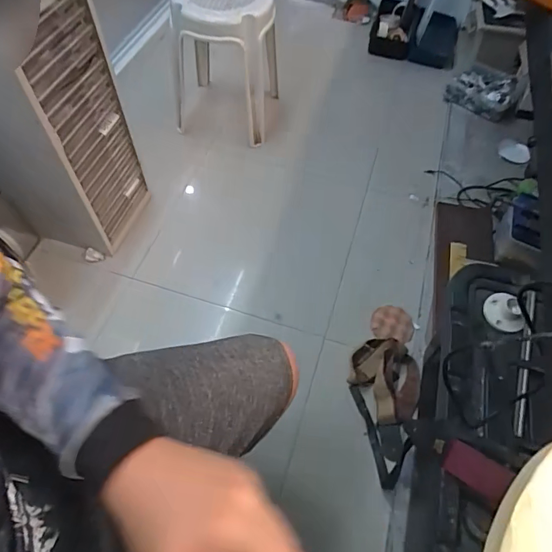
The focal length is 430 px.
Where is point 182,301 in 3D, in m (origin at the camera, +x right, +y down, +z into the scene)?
(-0.287, 0.079, 1.310)

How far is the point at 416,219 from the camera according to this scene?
4.908 ft

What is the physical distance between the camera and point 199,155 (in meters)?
1.710

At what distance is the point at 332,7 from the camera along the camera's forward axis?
2.285 m

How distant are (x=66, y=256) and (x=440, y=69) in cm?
190.5

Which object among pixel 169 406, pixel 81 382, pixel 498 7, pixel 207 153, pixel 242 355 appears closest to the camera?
pixel 81 382

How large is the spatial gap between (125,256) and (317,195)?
77.8 cm

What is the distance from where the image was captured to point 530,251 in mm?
1218

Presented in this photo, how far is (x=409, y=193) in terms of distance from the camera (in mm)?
1544

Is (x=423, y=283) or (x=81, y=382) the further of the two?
(x=423, y=283)

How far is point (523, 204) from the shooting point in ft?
4.127

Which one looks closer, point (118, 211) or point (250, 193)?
point (118, 211)

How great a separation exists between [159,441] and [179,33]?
1.332 m

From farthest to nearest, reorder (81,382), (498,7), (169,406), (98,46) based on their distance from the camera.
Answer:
(498,7) > (98,46) > (169,406) > (81,382)

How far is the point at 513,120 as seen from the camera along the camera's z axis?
1.726m

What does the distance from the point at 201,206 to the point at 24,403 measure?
1671 millimetres

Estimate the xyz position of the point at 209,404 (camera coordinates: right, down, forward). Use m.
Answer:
(-0.086, 0.165, 0.550)

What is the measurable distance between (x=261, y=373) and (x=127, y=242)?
0.904m

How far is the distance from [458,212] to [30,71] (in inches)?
51.61

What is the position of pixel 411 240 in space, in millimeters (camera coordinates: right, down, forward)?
(467, -122, 1470)

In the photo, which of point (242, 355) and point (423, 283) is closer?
point (242, 355)

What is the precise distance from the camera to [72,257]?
1.313 meters

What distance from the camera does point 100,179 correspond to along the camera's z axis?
47.83 inches
